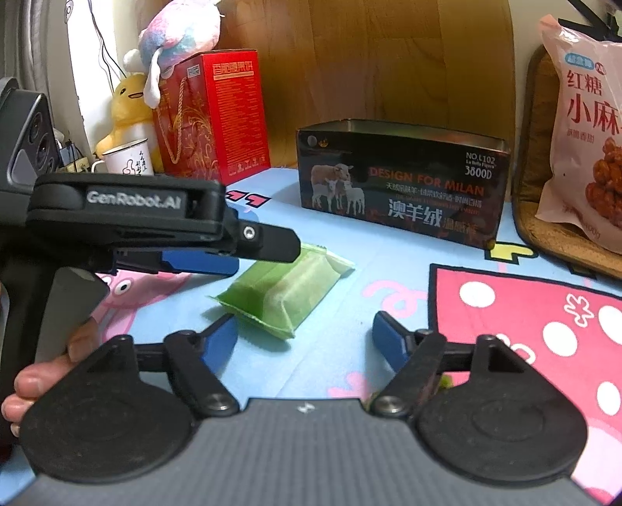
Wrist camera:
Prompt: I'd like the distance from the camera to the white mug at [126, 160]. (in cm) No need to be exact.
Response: 40

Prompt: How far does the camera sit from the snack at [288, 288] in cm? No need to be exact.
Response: 17

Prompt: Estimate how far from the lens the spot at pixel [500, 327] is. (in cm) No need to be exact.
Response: 14

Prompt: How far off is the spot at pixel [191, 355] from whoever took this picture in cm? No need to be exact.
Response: 8

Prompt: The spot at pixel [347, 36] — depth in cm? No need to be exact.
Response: 30

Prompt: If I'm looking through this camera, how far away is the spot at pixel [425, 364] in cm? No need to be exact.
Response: 7

